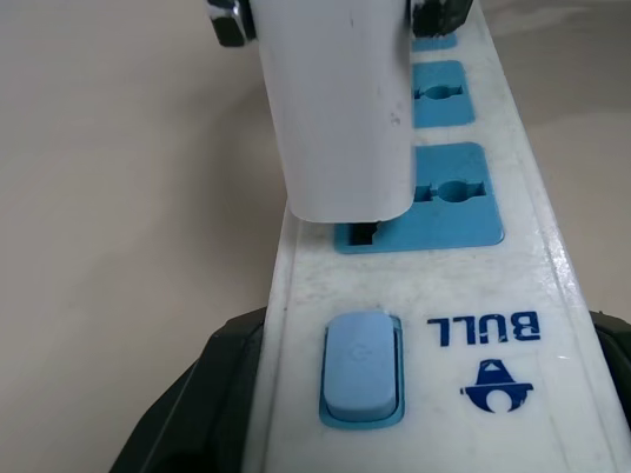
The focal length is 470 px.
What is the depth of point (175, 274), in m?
0.127
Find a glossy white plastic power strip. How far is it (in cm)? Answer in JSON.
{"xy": [462, 470], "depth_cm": 6.2}
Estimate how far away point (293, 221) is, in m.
0.091
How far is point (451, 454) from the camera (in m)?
0.063
